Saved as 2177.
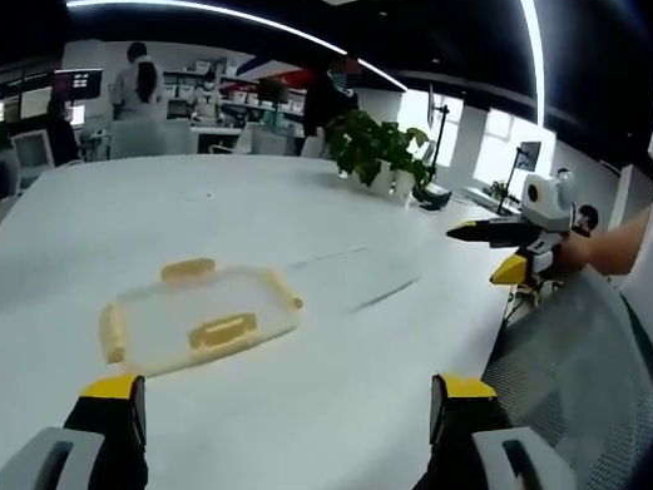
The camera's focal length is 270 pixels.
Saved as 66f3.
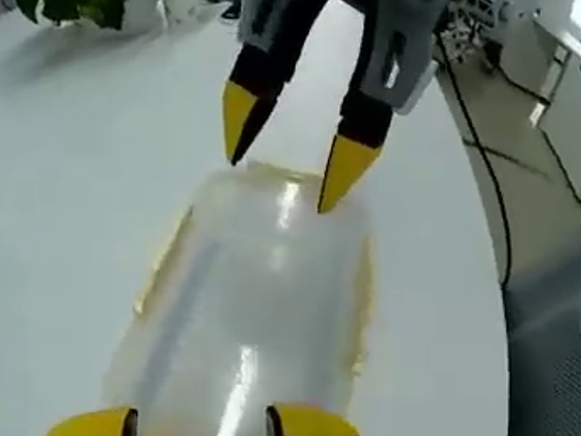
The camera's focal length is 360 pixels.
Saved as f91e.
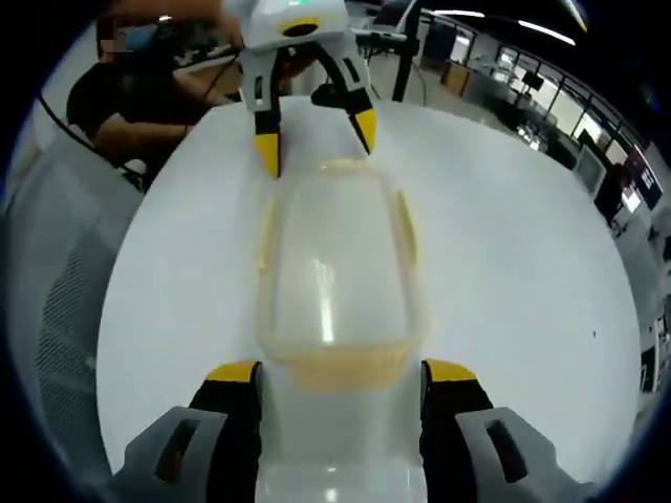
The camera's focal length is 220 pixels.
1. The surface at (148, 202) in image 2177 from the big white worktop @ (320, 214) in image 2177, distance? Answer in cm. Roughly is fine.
37
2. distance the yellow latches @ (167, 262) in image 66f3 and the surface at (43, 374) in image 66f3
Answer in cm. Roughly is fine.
13
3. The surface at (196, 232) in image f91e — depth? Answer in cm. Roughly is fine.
17
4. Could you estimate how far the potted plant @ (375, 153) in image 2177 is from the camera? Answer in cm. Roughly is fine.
84
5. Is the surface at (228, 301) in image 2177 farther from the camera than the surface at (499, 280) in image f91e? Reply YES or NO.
YES
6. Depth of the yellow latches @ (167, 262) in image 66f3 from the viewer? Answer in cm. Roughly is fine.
26
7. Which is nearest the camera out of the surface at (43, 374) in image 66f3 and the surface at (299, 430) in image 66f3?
surface at (299, 430) in image 66f3
